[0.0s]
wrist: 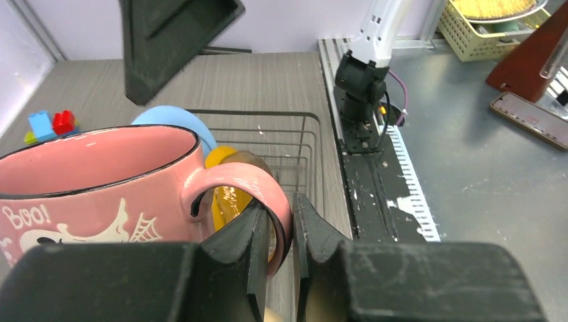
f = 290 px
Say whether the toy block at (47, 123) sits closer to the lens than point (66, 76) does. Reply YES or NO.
YES
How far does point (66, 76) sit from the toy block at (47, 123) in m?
The distance is about 0.242 m.
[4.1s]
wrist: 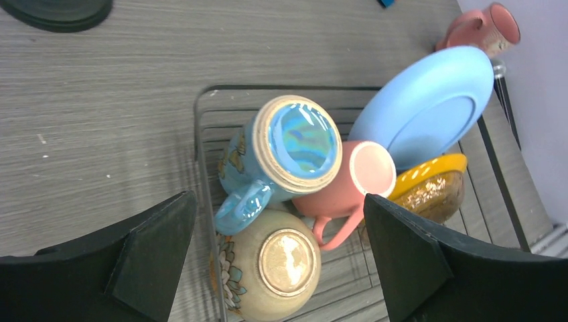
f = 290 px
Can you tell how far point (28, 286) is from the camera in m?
About 0.052 m from the camera.
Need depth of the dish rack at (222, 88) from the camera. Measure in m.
Somewhere near 0.371 m.
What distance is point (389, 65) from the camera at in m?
Approximately 0.537 m.
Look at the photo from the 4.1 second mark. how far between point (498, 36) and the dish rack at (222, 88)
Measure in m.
About 0.497 m.
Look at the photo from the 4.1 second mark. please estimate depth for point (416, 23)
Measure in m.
Its depth is about 0.615 m.
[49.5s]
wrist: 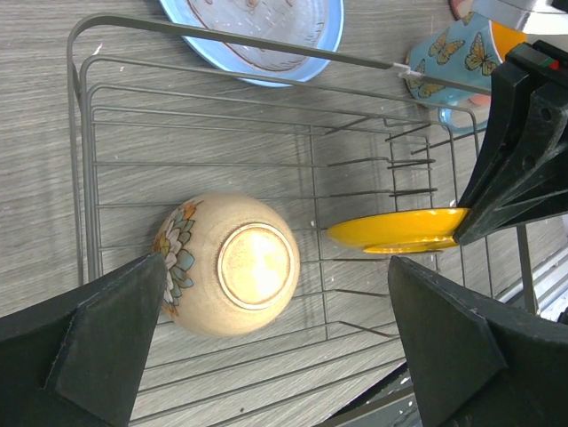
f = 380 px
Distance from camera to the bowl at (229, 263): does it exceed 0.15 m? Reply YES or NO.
YES
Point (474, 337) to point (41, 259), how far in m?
Roughly 0.281 m in a straight line.
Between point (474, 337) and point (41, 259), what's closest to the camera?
Point (474, 337), by the look of it.
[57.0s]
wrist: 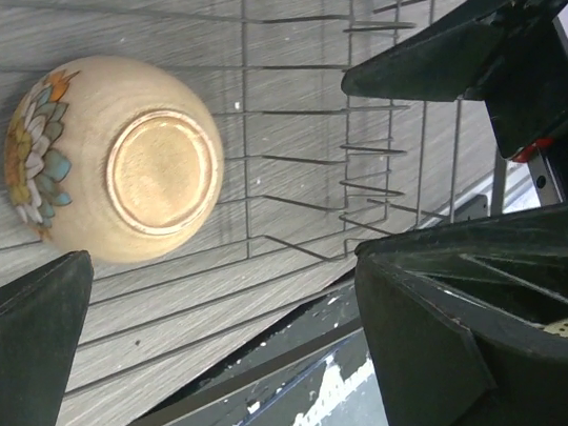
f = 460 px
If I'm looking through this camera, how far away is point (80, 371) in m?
Close to 0.284 m.
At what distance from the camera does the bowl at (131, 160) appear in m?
The depth is 0.193 m.
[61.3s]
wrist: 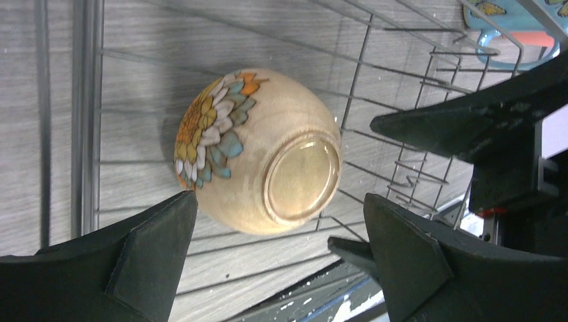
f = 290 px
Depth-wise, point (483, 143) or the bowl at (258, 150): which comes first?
The bowl at (258, 150), I think.
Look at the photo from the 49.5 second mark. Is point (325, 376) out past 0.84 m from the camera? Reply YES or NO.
NO
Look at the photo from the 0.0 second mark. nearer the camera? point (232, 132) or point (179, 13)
Point (179, 13) is nearer the lens.
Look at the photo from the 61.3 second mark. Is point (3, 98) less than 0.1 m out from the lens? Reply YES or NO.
NO
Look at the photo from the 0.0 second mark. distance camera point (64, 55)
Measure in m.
Maybe 0.797 m.
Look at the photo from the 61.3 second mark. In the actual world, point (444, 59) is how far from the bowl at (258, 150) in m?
Best guess: 0.329 m.
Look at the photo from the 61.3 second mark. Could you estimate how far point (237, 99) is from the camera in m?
Somewhere near 0.160 m.
